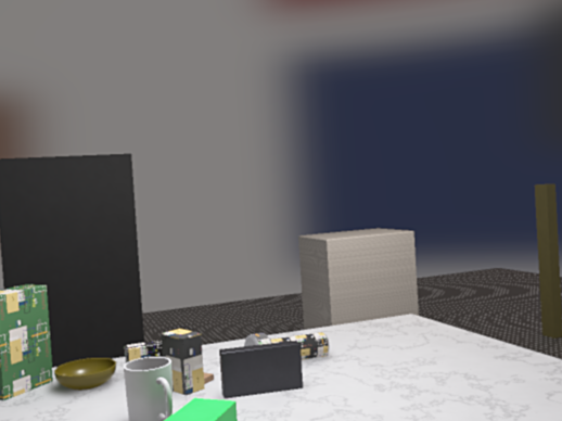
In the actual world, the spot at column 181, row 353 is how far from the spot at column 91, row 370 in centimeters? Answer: approximately 27.2 centimetres
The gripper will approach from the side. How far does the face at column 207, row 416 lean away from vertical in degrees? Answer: approximately 89 degrees
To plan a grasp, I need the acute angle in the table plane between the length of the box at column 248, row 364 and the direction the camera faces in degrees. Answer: approximately 76 degrees
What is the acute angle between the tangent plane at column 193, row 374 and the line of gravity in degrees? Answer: approximately 0 degrees
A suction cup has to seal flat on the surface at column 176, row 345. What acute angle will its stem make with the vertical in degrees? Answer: approximately 90 degrees
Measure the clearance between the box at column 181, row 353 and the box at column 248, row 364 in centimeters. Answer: approximately 4.9 centimetres
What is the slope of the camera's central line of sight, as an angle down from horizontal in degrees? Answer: approximately 2 degrees
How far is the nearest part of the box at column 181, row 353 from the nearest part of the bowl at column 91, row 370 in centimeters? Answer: approximately 11.5 centimetres
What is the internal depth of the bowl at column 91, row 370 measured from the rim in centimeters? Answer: approximately 3.5 centimetres
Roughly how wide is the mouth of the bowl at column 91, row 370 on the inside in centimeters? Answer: approximately 11.8 centimetres
